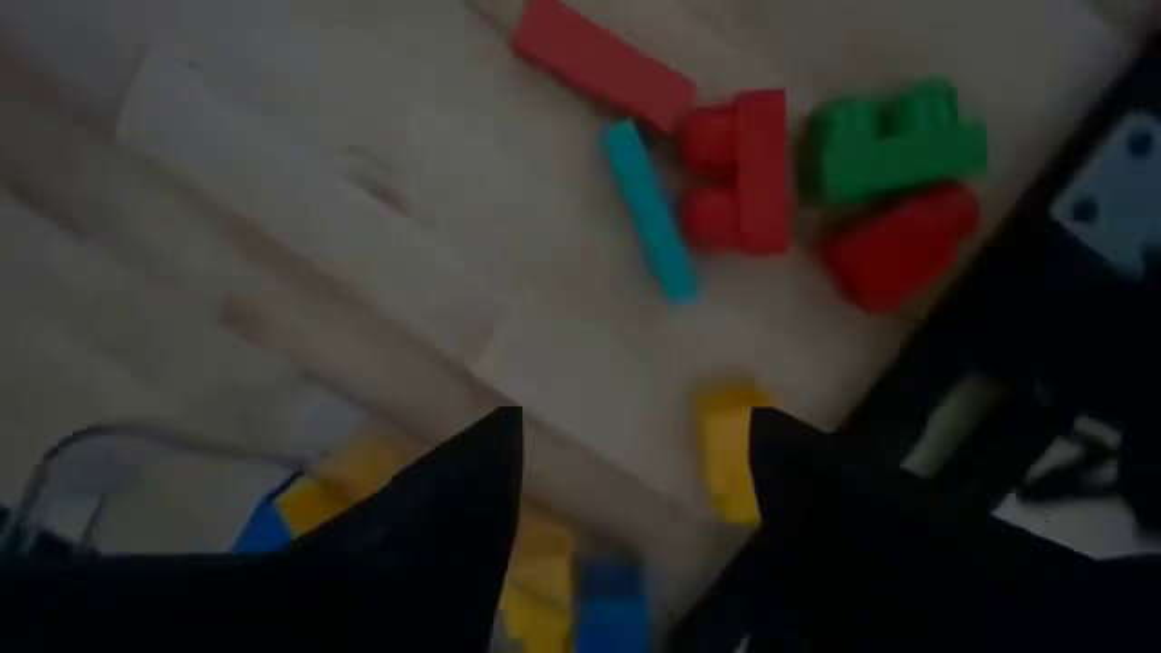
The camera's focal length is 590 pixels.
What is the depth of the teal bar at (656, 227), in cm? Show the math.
Physical span ~ 7.9 cm
Opposite edges: (616, 121), (685, 302)
Span in pixels = sqrt((685 - 616)**2 + (302 - 121)**2) = 194 px
Distance = focal length * physical span / span in pixels = 590 * 7.9 / 194 = 24.0 cm
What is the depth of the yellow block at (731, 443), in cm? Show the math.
Physical span ~ 6.5 cm
Opposite edges: (731, 380), (731, 523)
Span in pixels = 523 - 380 = 143 px
Distance = focal length * physical span / span in pixels = 590 * 6.5 / 143 = 26.8 cm
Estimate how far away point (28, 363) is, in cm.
28.6
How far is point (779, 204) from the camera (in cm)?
23.3
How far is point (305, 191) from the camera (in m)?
0.27
